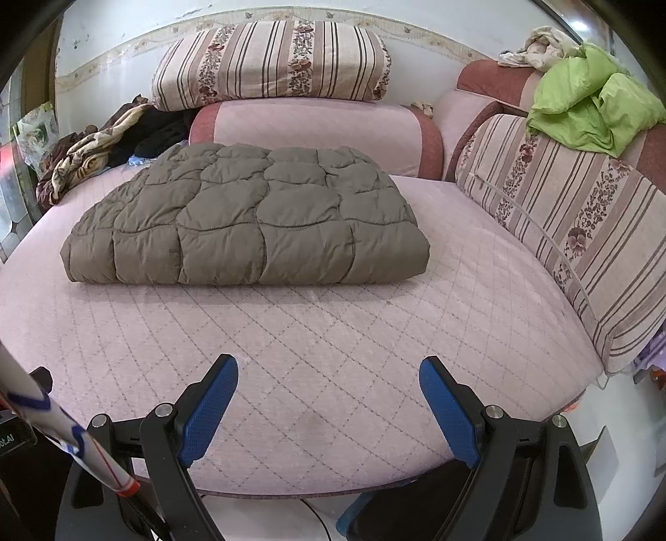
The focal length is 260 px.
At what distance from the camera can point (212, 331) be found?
246 mm

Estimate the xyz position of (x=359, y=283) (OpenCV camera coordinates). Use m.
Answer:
(0.038, -0.004, 0.331)

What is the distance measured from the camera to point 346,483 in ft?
0.562

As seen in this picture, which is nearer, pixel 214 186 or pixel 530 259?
pixel 214 186

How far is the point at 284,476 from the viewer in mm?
165

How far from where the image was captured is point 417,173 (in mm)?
720

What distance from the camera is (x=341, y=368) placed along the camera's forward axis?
0.779 ft

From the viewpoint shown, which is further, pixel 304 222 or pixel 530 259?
pixel 530 259

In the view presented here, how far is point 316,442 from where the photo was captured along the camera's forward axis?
0.611 ft

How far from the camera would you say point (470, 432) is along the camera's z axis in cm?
6.4

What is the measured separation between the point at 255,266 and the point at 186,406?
20.6 cm

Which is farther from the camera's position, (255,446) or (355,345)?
(355,345)

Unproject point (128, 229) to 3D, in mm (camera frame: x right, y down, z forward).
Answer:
(-236, -67, 226)

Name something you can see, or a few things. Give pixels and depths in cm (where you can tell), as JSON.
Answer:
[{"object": "bed", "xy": [333, 333], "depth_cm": 26.6}, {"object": "pink backrest", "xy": [316, 133], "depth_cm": 62.4}, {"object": "green cloth", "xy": [591, 108]}]

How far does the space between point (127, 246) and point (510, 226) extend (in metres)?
0.761

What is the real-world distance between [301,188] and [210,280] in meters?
0.161

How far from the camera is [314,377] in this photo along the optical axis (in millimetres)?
226

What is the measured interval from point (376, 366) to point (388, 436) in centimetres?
7.2
